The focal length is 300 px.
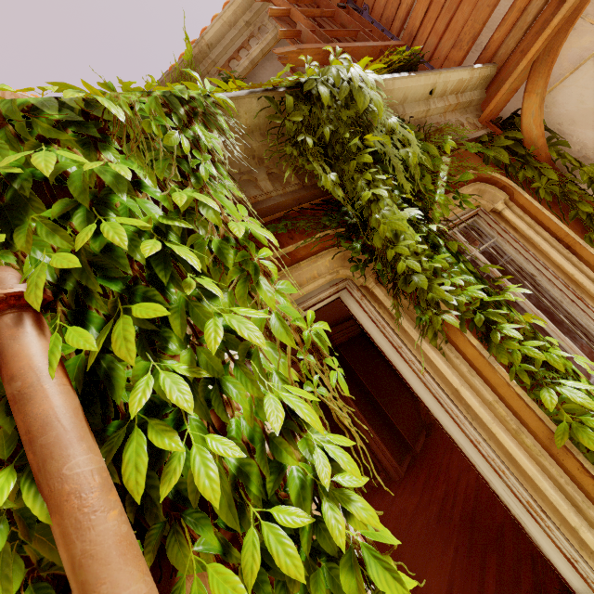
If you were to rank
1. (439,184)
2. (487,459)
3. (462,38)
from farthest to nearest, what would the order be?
(462,38) → (439,184) → (487,459)

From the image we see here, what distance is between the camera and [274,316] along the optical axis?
1.44m

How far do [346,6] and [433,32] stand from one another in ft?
4.95

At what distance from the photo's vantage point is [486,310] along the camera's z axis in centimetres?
218

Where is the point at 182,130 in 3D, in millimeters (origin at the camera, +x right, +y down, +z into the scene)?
(-659, -958, 1708)

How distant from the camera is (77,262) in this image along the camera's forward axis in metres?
1.06

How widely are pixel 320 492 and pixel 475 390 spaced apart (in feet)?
5.03

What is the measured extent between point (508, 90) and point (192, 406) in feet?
15.0

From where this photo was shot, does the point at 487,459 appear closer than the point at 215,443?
No

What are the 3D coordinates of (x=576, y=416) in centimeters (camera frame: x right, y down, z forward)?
(184, 78, 195)

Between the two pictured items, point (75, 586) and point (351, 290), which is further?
point (351, 290)

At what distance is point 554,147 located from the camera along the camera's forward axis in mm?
3529

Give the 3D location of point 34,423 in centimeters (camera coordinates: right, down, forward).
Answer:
(-77, 37, 87)

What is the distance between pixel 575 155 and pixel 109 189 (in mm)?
4892

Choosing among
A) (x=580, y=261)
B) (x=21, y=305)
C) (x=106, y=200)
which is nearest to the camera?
(x=21, y=305)

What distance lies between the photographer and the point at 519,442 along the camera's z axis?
2049 mm

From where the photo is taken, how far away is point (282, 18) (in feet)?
13.3

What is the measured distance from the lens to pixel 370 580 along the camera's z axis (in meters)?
1.16

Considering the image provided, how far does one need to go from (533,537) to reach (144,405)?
2.73 metres

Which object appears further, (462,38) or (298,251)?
(462,38)

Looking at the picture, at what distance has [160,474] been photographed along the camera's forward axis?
1042 millimetres

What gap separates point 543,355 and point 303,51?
3.77 m

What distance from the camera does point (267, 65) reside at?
17.1ft
